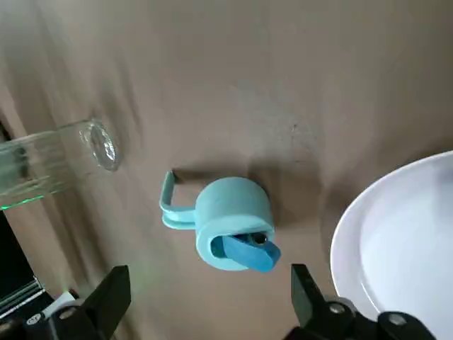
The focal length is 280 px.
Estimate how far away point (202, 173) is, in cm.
28.1
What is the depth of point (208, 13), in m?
0.21
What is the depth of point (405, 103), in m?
0.15
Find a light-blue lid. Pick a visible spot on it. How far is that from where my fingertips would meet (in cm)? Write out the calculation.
Where the fingertips would meet: at (212, 267), depth ≈ 15.6 cm
Light-blue lid: at (231, 224), depth ≈ 19.3 cm
Forward = object depth − fingertip depth = 19.3 − 15.6 = 3.7 cm
Right of the fingertips ≈ 1.1 cm
Down from the fingertips ≈ -1.7 cm
Distance = √(forward² + right² + down²) = √(3.7² + 1.1² + (-1.7)²) = 4.2 cm
